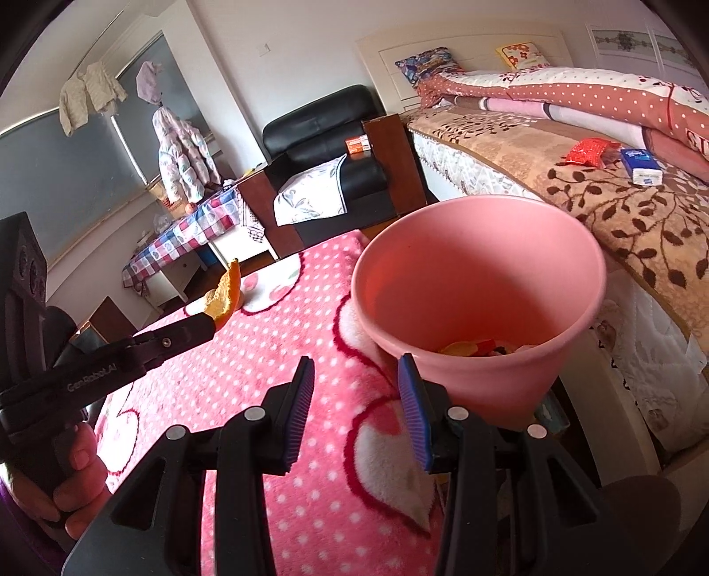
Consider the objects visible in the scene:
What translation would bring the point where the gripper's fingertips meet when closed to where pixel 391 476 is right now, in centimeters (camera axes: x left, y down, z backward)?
(-2.0, 7.2, -0.3)

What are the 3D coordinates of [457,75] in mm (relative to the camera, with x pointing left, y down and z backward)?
(-513, -1095, -980)

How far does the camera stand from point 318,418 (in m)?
0.19

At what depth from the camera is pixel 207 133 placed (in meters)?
1.60

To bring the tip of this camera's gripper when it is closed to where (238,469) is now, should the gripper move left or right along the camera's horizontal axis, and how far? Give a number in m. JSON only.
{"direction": "left", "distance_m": 0.031}

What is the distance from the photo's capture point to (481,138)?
0.54 metres

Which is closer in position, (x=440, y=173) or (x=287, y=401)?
(x=287, y=401)

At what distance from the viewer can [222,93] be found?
4.605 feet

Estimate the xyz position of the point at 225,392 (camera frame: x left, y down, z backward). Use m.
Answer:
(0.134, 0.104, -0.245)

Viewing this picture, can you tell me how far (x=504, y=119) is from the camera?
0.58 metres

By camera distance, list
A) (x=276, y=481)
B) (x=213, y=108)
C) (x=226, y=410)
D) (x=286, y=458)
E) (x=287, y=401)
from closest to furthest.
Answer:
(x=286, y=458) → (x=287, y=401) → (x=276, y=481) → (x=226, y=410) → (x=213, y=108)

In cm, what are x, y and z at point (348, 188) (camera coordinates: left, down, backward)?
(3.3, -51.1, -128.0)

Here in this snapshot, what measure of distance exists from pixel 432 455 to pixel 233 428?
0.06m

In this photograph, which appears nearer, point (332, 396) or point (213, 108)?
point (332, 396)

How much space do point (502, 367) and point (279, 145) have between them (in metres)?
1.91

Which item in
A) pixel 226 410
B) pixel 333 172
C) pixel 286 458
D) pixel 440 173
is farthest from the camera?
pixel 333 172

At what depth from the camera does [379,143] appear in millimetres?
1166

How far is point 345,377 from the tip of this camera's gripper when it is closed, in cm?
7.5

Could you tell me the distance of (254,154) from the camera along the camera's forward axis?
1733 millimetres

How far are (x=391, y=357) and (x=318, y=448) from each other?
0.311ft

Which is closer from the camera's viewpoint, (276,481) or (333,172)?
(276,481)

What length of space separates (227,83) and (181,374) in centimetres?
208.6

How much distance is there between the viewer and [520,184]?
1.295 ft

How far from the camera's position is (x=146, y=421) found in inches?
9.81

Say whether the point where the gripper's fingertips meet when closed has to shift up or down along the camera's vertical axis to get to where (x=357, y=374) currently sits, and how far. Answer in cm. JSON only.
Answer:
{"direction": "down", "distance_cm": 2.4}

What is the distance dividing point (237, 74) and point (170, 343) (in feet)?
7.25

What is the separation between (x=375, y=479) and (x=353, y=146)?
5.432ft
